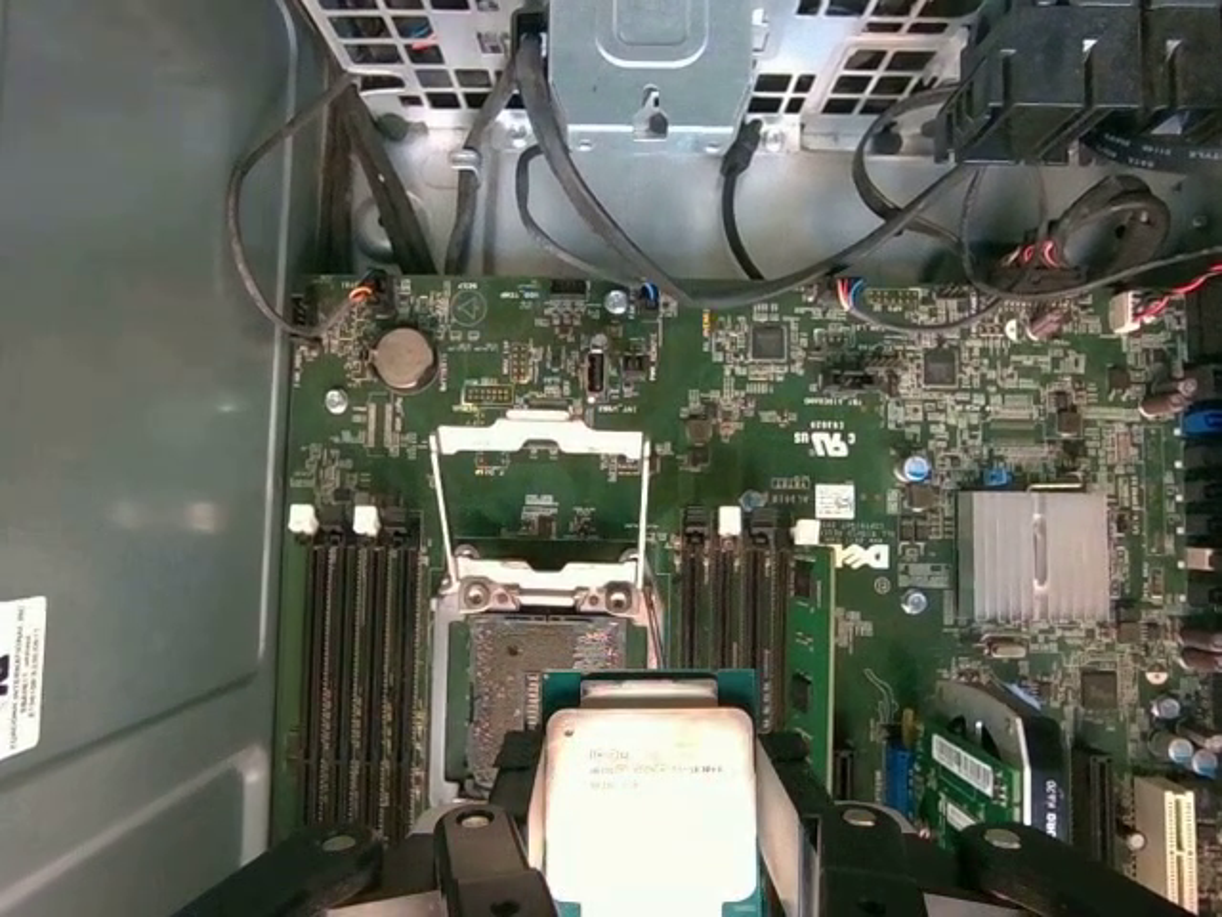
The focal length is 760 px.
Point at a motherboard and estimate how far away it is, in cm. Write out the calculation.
Location: (548, 476)
Opposite edges: (283, 574), (1188, 603)
Apparent size = √((1188 - 283)² + (603 - 574)²) = 905 px
Actual size ≈ 30.0 cm
Distance = focal length · actual size / apparent size = 760 · 30.0 / 905 = 25.2 cm
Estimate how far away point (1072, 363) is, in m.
0.25
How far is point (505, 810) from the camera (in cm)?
11.2
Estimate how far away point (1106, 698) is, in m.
0.25
